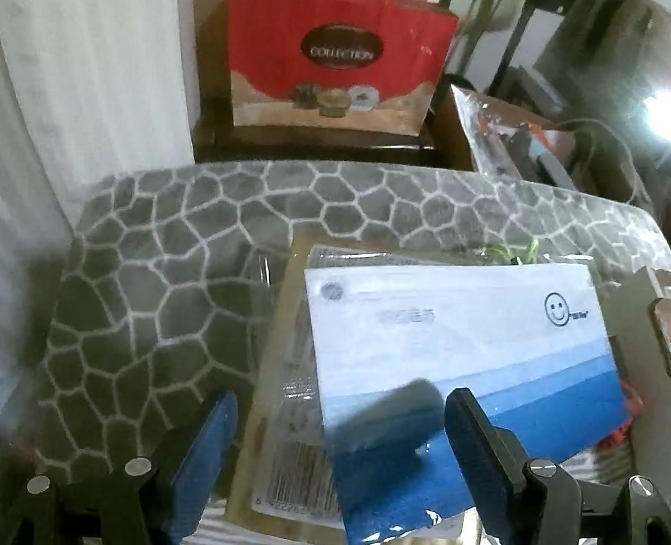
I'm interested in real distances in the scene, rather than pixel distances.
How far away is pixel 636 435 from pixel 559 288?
13.9cm

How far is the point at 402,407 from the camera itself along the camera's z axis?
117 millimetres

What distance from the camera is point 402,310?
132 mm

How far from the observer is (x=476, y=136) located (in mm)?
595

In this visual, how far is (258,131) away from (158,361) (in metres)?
0.482

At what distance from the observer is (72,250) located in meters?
0.209

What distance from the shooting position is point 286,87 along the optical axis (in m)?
0.517

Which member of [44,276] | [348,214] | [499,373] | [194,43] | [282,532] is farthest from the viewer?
[194,43]

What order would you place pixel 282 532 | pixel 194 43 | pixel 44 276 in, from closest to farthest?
pixel 282 532 → pixel 44 276 → pixel 194 43

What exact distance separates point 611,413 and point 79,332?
0.304 meters

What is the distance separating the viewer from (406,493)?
0.104 metres

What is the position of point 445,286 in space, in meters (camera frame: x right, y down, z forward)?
(0.043, 0.005, 0.142)

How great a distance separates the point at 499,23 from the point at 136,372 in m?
1.120

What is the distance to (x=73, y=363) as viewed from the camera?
0.170m

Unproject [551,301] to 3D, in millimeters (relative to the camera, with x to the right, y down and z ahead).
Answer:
(106, 13, 160)

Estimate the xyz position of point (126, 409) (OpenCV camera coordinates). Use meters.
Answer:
(-0.111, 0.070, 0.163)

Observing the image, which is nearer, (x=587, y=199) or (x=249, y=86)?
(x=587, y=199)

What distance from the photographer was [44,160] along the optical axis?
0.209 m

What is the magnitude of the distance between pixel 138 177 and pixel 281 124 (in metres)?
0.373

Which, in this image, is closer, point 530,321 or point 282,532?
point 282,532

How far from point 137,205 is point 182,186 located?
36 millimetres

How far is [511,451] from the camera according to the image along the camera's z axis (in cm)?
7.7

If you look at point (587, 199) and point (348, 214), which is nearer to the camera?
point (348, 214)
